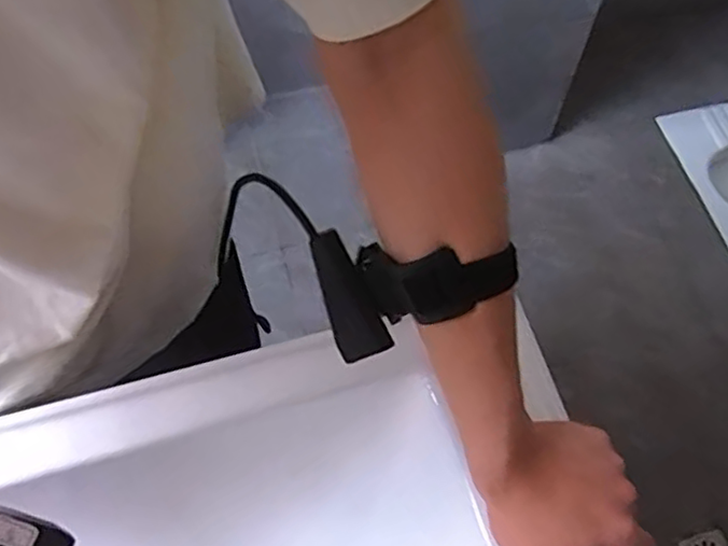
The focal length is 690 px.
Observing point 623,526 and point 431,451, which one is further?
point 431,451

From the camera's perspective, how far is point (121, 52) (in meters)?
0.323

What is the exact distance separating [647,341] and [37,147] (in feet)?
3.917

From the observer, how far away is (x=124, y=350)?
20.63 inches

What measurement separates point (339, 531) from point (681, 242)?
1103 millimetres

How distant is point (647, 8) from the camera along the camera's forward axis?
151.2 centimetres

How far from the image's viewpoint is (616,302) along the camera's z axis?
1317mm

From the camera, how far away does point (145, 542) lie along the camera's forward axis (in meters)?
0.512

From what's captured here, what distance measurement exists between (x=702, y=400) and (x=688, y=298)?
20.2 centimetres

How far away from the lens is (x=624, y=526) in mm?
380

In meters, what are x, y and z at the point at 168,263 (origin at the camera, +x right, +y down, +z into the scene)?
(-0.139, -0.006, 0.506)

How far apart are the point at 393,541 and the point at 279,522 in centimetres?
9.0

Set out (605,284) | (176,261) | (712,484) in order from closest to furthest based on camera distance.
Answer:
(176,261) → (712,484) → (605,284)

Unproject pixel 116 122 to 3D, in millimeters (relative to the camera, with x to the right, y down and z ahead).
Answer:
(-123, -75, 362)

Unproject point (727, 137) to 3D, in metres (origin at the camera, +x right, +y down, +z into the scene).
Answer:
(0.771, -0.286, 1.422)

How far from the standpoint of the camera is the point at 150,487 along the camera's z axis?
1.711 ft

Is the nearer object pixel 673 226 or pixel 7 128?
pixel 7 128

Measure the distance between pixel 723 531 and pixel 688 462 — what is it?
0.131m

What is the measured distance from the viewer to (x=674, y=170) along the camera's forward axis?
1391mm

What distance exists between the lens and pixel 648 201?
4.485 ft

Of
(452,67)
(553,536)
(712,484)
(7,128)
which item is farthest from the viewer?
(712,484)

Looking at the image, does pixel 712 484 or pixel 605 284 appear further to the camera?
pixel 605 284

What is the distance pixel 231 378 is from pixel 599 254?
105.0 centimetres
